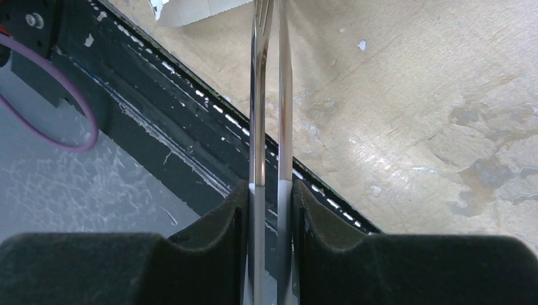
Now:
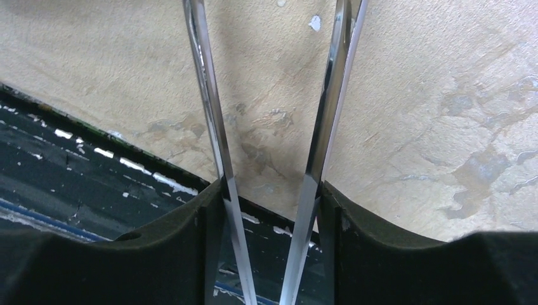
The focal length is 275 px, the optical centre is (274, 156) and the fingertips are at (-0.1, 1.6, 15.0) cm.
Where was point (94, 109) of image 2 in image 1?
[220, 81]
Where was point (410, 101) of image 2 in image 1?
[426, 108]
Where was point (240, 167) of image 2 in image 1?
[297, 134]
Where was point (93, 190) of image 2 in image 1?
[205, 132]
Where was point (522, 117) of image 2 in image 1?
[524, 136]
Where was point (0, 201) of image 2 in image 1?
[156, 128]
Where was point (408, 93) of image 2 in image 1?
[424, 101]
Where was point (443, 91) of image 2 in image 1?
[453, 104]
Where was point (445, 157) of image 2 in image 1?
[452, 157]
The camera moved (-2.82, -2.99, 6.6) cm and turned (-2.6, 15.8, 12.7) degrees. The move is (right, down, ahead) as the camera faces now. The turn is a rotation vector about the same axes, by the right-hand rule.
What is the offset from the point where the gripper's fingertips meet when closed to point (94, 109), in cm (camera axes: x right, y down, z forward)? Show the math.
In image 1: (220, 81)
Lens distortion: small
Corrected for the turn = (220, 81) rotated by (2.6, -15.8, -12.7) degrees = (114, 83)
Disparity in y = 83 − 109 = -26 px
Pixels from centre = 83 − 156 = -73 px
Depth = (focal length × move down − pixels from centre × move ahead) ÷ disparity = (275 × (-2.99) − (-73) × 6.6) ÷ (-26) = (-822.25 − (-481.8)) ÷ (-26) = -340.45 ÷ (-26) = 13.1 cm
Right of the camera = (x − centre x) × depth ÷ focal length = (94 − 274) × 13.1 ÷ 275 = -8.6 cm
Down from the camera = (y − centre y) × depth ÷ focal length = (109 − 156) × 13.1 ÷ 275 = -2.2 cm
Offset = (right, down, depth) − fingertips = (-8.6, -2.2, 13.1) − (-0.1, 1.6, 15.0) = (-8.5, -3.8, -1.9) cm
Would closing now pinch that exact spot? no
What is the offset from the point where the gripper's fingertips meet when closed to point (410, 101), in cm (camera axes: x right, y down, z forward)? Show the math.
In image 1: (426, 108)
Lens distortion: small
Corrected for the turn = (426, 108) rotated by (2.6, -15.8, -12.7) degrees = (326, 79)
Disparity in x = 326 − 410 = -84 px
Pixels from centre = 326 − 274 = 52 px
Depth = (focal length × move right − pixels from centre × move ahead) ÷ disparity = (275 × (-2.82) − 52 × 6.6) ÷ (-84) = (-775.5 − 343.2) ÷ (-84) = -1118.7 ÷ (-84) = 13.3 cm
Right of the camera = (x − centre x) × depth ÷ focal length = (410 − 274) × 13.3 ÷ 275 = 6.6 cm
Down from the camera = (y − centre y) × depth ÷ focal length = (101 − 156) × 13.3 ÷ 275 = -2.7 cm
Offset = (right, down, depth) − fingertips = (6.6, -2.7, 13.3) − (-0.1, 1.6, 15.0) = (6.7, -4.3, -1.7) cm
Would closing now pinch that exact spot? no
